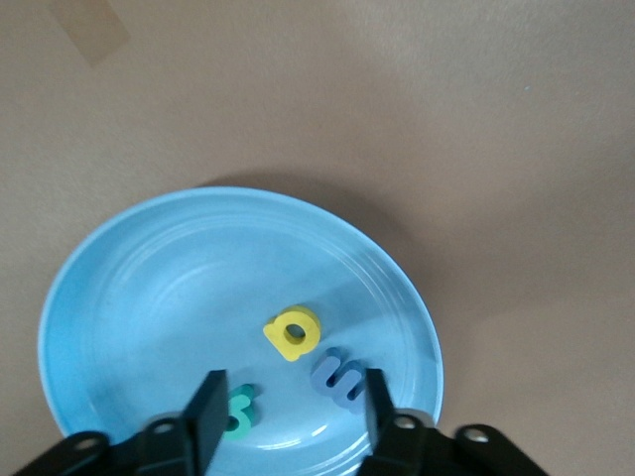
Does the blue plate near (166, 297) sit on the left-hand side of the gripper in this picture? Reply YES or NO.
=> YES
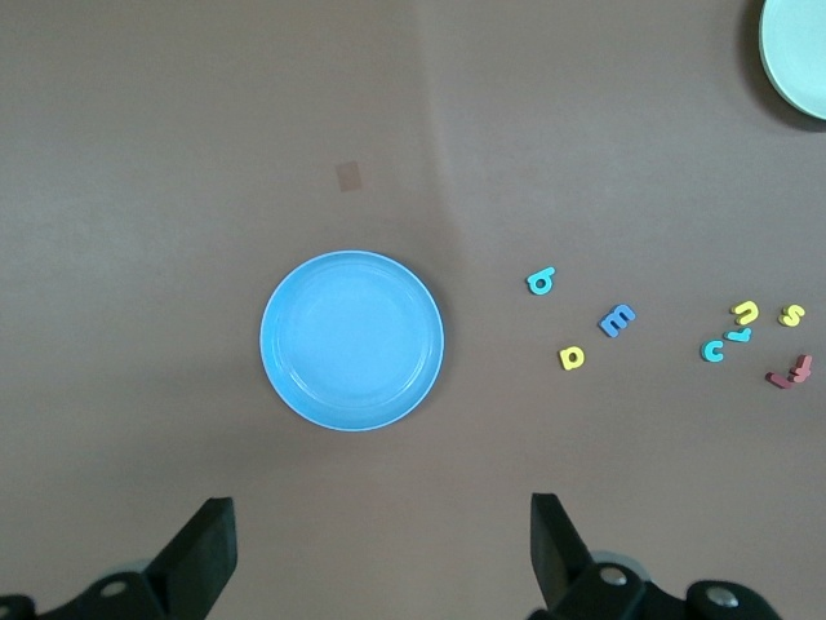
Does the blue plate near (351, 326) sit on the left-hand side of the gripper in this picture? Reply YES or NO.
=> YES
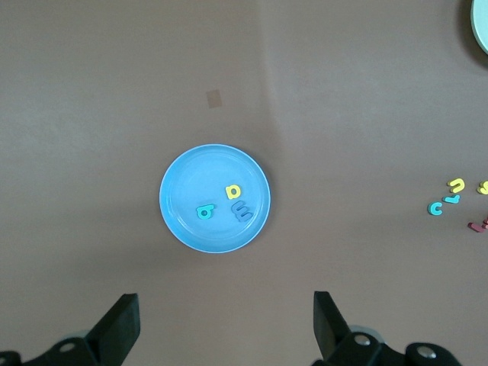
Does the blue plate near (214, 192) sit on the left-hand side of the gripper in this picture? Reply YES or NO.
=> YES
